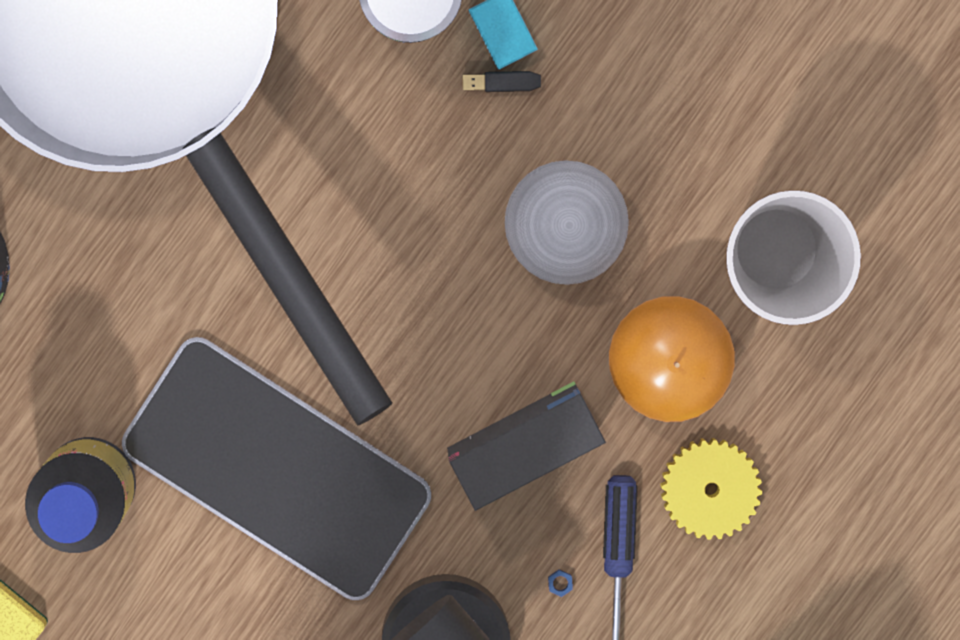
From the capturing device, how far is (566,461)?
1998 mm

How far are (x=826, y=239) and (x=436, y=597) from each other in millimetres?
286

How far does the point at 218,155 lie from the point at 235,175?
0.045 feet

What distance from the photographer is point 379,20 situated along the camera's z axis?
1.92 meters

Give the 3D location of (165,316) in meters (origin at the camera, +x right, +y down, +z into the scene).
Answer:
(-0.172, -0.002, 2.062)

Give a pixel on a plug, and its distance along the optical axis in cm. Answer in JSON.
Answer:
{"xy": [503, 81], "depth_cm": 204.5}

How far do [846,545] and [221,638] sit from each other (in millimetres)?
348

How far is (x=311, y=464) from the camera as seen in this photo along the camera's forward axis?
2.06m

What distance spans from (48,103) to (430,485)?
0.29m

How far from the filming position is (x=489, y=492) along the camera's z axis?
6.557 feet

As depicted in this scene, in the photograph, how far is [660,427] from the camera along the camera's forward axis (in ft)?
6.80

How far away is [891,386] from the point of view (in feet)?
6.80

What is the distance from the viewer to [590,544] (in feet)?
6.81

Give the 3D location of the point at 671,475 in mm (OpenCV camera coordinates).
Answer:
(105, 85, 2061)

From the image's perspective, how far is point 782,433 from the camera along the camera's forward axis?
6.804 ft

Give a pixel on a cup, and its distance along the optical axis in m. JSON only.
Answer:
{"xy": [793, 257], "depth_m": 2.063}
